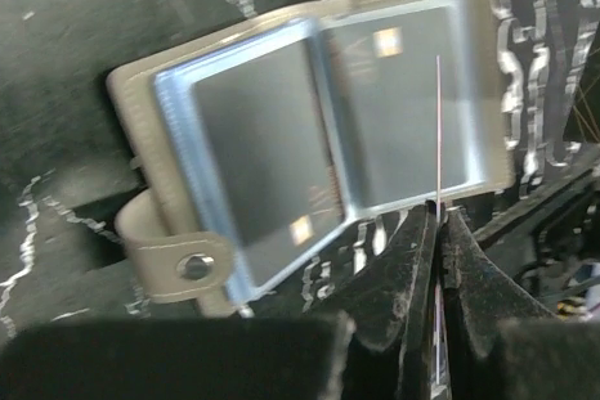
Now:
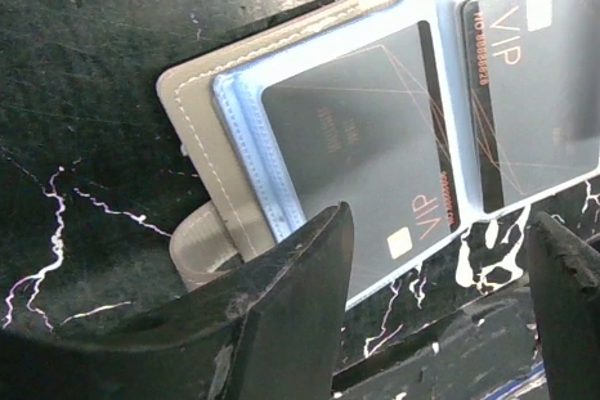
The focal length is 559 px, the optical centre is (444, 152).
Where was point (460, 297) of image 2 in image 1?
hidden
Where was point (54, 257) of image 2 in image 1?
[23, 264]
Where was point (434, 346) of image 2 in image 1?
hidden
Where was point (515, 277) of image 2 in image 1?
hidden
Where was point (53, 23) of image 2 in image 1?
[37, 55]
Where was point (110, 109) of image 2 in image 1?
[77, 127]
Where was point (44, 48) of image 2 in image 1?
[29, 75]
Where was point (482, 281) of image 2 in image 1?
hidden
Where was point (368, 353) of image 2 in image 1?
hidden
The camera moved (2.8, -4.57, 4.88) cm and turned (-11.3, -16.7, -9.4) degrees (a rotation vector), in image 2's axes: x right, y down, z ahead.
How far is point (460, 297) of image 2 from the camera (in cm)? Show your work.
In image 1: hidden, so can't triangulate
Estimated depth ~ 24.8 cm
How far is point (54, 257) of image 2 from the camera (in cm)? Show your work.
In image 1: (23, 264)
Lens distortion: too large to triangulate
Estimated depth ~ 14.2 cm
